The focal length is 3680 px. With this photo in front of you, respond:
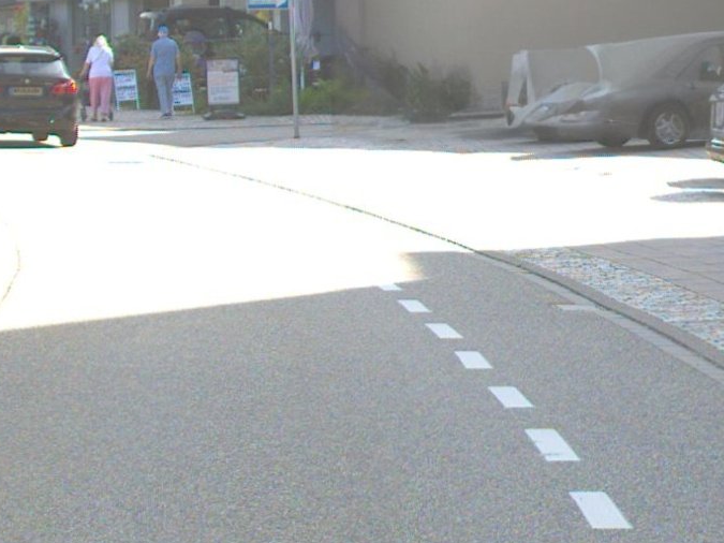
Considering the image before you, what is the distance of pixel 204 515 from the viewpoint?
488 inches

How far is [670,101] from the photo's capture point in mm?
49117

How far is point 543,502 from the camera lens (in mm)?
12867

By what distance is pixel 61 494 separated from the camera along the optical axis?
513 inches

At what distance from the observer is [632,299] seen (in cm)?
2388

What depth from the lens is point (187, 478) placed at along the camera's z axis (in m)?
13.5

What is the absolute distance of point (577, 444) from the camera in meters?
14.7

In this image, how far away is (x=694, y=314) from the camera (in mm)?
21992
